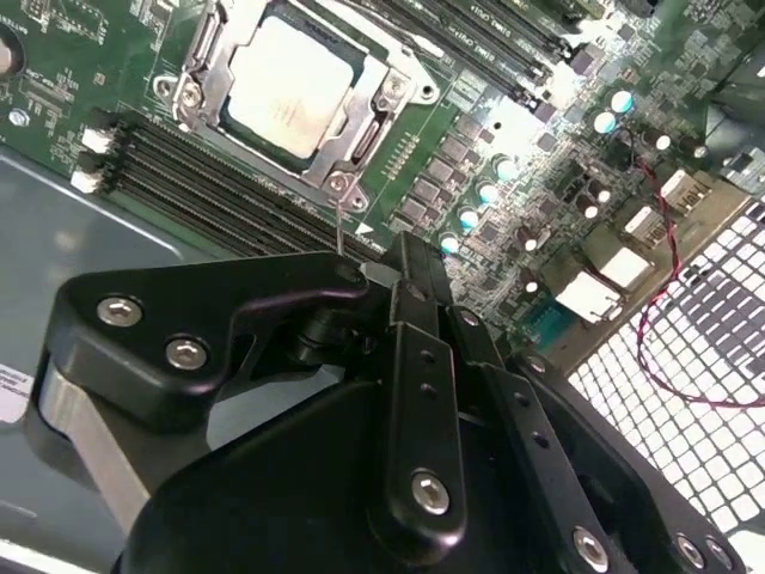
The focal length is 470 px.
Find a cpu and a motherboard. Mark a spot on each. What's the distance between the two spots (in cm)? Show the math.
Cpu: at (285, 87), depth ≈ 18.9 cm
Motherboard: at (502, 133), depth ≈ 20.0 cm
Offset in the image plane ≈ 9.1 cm
Depth offset = 20.0 - 18.9 = 1.1 cm
Distance = √(offset in the image plane² + depth offset²) = √(9.1² + 1.1²) = 9.2 cm
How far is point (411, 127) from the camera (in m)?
0.201
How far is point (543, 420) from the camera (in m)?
0.090
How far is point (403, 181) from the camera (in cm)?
21.3
